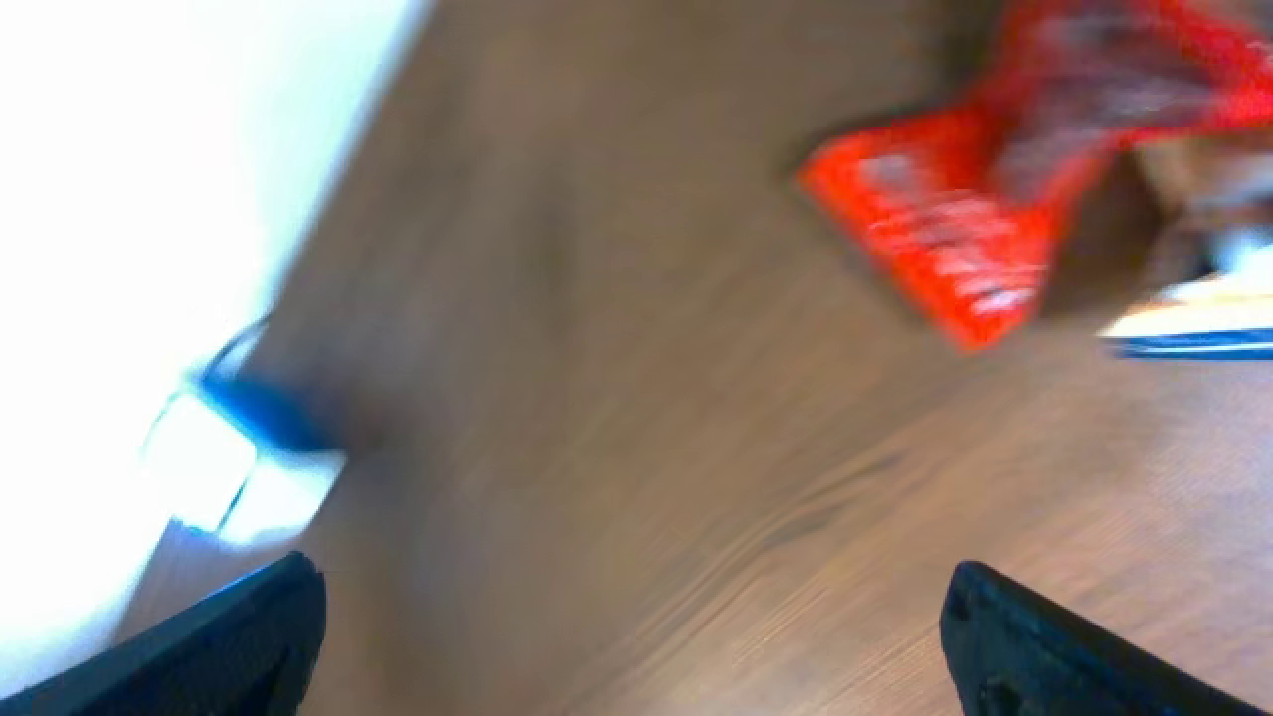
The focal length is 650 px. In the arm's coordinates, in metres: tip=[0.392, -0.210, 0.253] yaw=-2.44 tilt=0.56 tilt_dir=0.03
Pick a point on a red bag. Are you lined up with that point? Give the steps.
Red bag: pixel (951, 187)
Spot straight below the gripper: (861, 381)
Gap right in the picture ≈ 0.038 m
Gap up in the picture ≈ 0.096 m
Picture right, in the arm's axes = (cos(yaw), sin(yaw)) = (cos(-2.44), sin(-2.44)) = (-0.764, -0.645)
Picture up, in the arm's axes = (-sin(yaw), cos(yaw)) = (0.645, -0.764)
Move = gap right × picture right + gap up × picture up = 0.038 × (-0.764, -0.645) + 0.096 × (0.645, -0.764) = (0.033, -0.098) m
Target = tip + move = (0.392, -0.210) + (0.033, -0.098) = (0.425, -0.308) m
Length of the move = √(0.033² + (-0.098)²) = 0.103 m
Lined up (within 0.02 m)? 0.103 ≥ 0.02, so no
